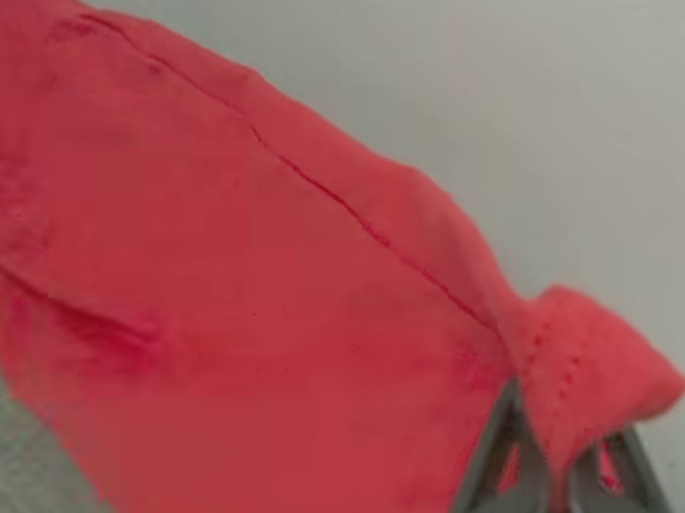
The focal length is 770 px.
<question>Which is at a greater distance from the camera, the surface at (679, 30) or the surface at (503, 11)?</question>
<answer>the surface at (503, 11)</answer>
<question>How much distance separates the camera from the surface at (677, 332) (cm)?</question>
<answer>31.7 cm</answer>
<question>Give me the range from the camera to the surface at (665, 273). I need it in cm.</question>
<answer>30.8 cm</answer>
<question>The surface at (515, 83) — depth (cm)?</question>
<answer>31.5 cm</answer>
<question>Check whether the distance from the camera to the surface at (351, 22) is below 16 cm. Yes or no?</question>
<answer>no</answer>
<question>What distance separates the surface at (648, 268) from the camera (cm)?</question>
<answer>31.3 cm</answer>
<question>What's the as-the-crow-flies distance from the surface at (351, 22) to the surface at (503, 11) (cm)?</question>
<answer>7.8 cm</answer>
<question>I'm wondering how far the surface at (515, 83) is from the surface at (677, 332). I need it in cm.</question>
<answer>12.9 cm</answer>
